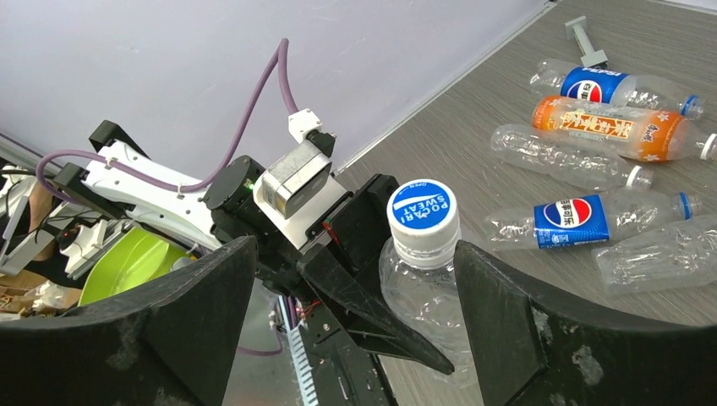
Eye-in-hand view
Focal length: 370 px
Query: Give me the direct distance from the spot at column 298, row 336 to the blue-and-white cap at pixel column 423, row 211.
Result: 54.1 cm.
